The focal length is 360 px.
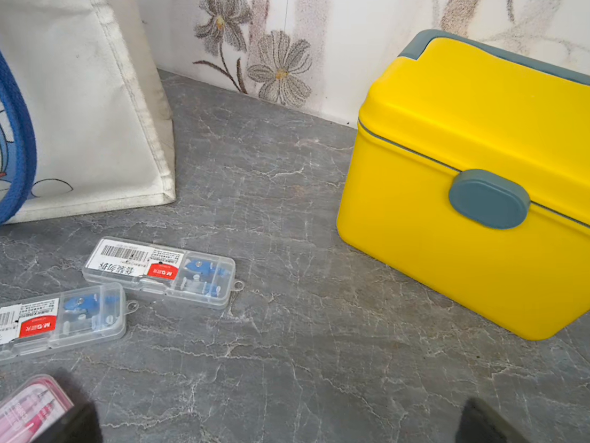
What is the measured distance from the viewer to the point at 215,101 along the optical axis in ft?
1.668

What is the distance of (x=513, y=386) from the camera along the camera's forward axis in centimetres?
29.2

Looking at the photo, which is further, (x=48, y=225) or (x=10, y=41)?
(x=48, y=225)

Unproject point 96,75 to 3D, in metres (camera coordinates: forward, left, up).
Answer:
(0.267, 0.153, 0.105)

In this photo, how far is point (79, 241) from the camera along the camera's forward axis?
333 millimetres

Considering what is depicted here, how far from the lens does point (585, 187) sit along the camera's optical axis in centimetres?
21.9

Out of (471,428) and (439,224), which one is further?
(439,224)

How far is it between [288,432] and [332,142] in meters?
0.328

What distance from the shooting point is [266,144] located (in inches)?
18.14

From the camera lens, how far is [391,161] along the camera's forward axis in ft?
0.896

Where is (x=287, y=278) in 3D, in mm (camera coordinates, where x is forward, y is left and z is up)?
(334, 8, -48)

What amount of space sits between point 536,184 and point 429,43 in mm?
156

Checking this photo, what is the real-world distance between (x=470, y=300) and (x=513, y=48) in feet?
0.887

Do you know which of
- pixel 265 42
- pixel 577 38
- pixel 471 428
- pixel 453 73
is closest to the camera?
pixel 471 428

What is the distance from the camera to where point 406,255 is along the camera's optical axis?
32.4cm

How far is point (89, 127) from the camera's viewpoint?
0.289 meters

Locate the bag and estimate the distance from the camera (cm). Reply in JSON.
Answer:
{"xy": [86, 76], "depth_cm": 26.3}

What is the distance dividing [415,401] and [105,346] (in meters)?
0.240
